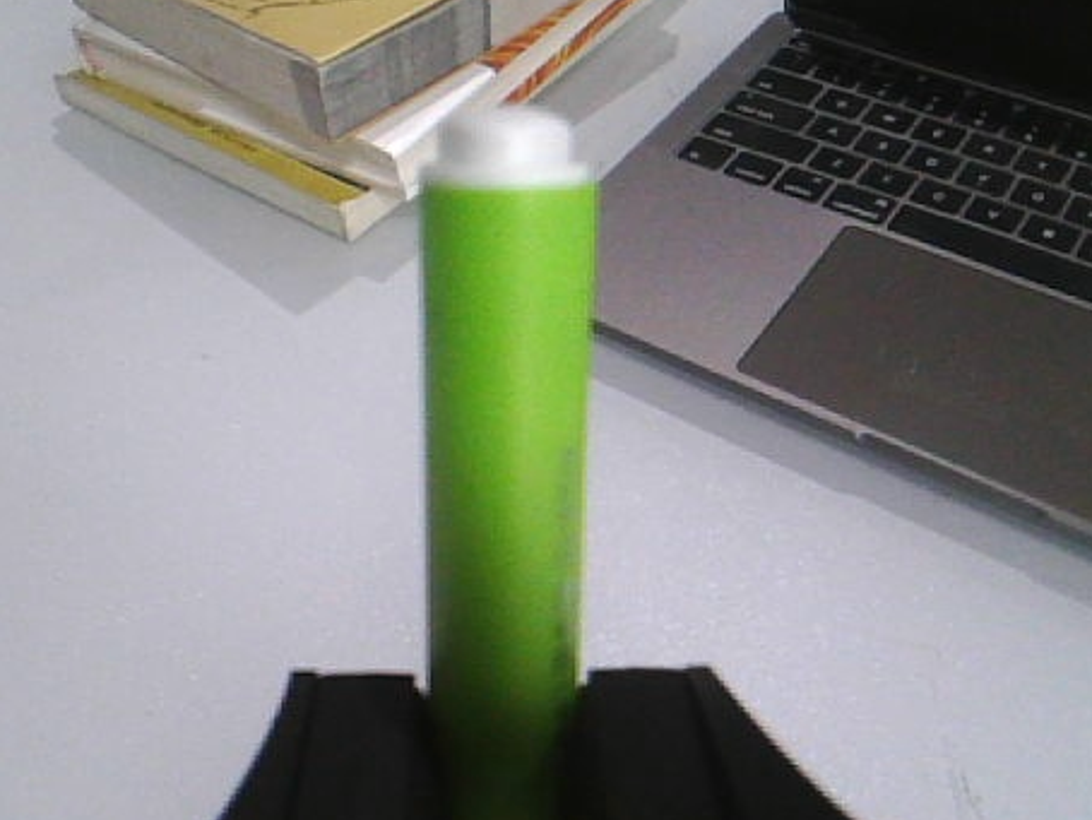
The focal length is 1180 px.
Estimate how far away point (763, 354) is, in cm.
36.9
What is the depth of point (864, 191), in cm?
42.1
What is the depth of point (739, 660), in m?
0.307
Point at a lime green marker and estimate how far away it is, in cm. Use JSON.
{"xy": [508, 205], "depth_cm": 8.9}
